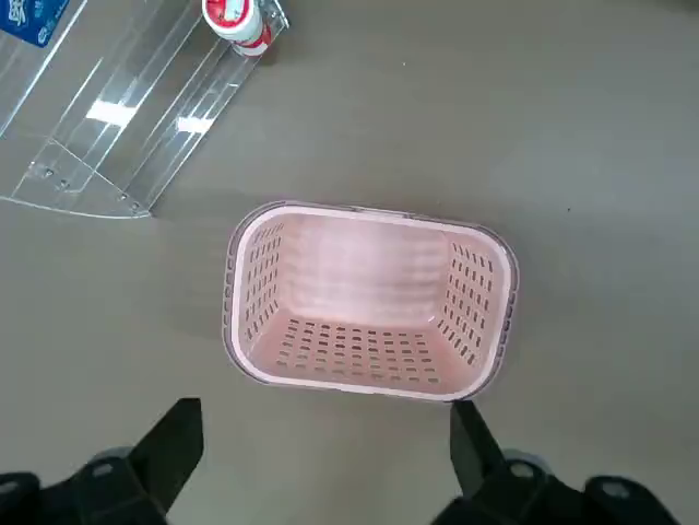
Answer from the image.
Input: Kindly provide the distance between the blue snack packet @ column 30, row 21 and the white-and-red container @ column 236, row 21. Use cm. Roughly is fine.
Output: 18
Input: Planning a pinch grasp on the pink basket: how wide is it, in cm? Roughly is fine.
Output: 20
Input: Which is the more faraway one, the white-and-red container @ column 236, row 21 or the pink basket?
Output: pink basket
